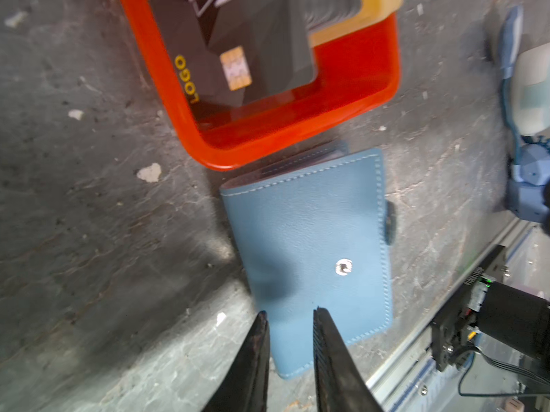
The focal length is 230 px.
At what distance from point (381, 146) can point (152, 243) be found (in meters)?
0.150

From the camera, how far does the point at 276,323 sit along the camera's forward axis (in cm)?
11.8

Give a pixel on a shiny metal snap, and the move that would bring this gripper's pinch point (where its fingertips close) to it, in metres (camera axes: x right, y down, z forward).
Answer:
(343, 266), offset (0.028, -0.018, 0.021)

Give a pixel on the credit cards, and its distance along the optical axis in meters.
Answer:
[249, 46], 0.073 meters

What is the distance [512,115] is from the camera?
25.5 centimetres

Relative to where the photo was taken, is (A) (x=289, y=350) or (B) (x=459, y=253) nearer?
(A) (x=289, y=350)

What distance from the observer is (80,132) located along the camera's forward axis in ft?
0.269

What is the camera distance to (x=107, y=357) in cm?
9.9

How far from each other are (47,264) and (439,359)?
34.3 centimetres

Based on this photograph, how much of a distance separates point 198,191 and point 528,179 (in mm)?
412

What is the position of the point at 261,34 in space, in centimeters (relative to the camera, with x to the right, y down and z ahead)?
(-0.4, -5.0, 7.1)

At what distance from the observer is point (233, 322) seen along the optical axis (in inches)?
4.86

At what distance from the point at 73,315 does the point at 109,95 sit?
0.244 ft

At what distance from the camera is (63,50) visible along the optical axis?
0.250ft

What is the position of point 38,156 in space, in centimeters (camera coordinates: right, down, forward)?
(-7.4, -1.5, 7.9)

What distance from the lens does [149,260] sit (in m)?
0.099

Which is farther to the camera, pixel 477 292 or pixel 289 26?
pixel 477 292

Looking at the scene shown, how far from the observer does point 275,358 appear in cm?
12.7

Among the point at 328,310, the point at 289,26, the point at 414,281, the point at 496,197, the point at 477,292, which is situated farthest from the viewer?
the point at 496,197
